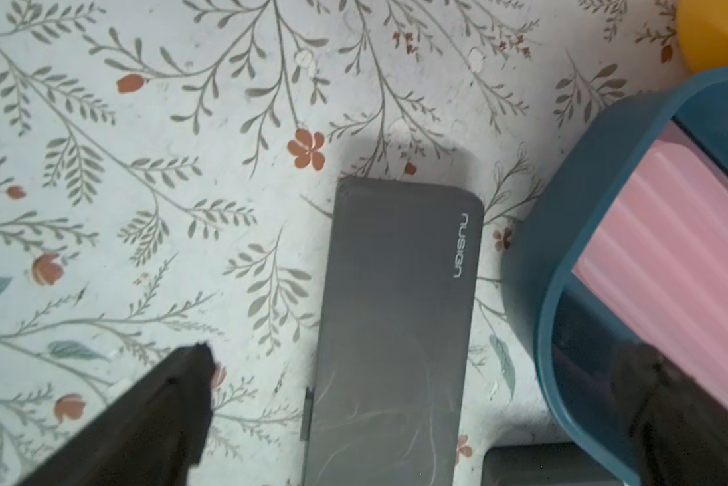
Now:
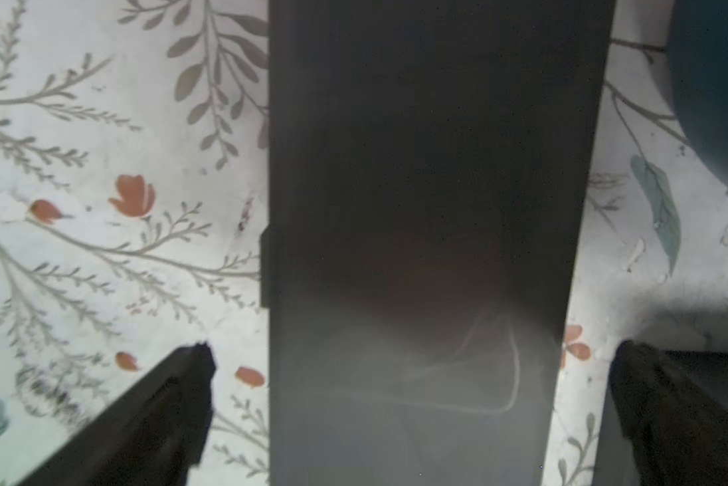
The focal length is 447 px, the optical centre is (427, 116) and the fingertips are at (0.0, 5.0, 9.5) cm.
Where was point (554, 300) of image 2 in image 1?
[453, 422]
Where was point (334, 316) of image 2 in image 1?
[342, 442]
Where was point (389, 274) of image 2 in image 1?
[367, 414]
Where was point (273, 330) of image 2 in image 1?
[306, 454]
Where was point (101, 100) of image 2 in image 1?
[202, 318]
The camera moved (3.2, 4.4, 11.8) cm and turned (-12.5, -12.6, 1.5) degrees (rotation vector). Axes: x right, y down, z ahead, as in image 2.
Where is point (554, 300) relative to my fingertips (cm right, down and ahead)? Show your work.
Same point in image 1: (453, 422)
Lens distortion: small
Corrected for the turn = (453, 422) rotated by (12.5, 12.6, -1.5) degrees = (552, 302)
Disparity in x = 552 − 554 = -2 px, too small to triangulate
Estimated depth ≈ 11.3 cm
Right of the camera ≈ 3.3 cm
Down from the camera ≈ 4.4 cm
Offset = (right, down, depth) − fingertips = (3.3, 4.4, 11.3) − (0.0, 5.0, 9.5) = (3.3, -0.6, 1.8) cm
Between the fingers? no
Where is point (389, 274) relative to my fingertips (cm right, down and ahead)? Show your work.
Same point in image 1: (367, 414)
Lens distortion: small
Corrected for the turn = (367, 414) rotated by (12.5, 12.6, -1.5) degrees = (473, 289)
Disparity in x = 473 − 389 = 84 px
Pixels from centre = 473 − 427 = 46 px
Depth = (focal length × move right − pixels from centre × move ahead) / disparity = (447 × 3.2 − 46 × 11.8) / 84 = (1430.4 − 542.8) / 84 = 887.6 / 84 = 10.6 cm
Right of the camera ≈ -0.9 cm
Down from the camera ≈ 3.5 cm
Offset = (right, down, depth) − fingertips = (-0.9, 3.5, 10.6) − (0.0, 5.0, 9.5) = (-0.9, -1.5, 1.1) cm
Between the fingers? no
